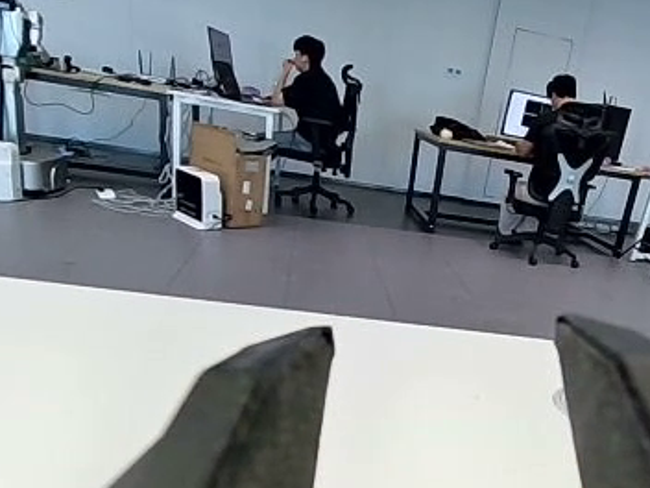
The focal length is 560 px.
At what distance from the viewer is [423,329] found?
18.30 inches

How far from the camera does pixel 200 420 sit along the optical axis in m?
0.07

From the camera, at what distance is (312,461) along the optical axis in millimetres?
88

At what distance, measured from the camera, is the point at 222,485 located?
60 mm

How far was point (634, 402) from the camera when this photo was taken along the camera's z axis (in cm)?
6.1

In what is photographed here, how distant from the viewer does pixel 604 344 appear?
0.231ft
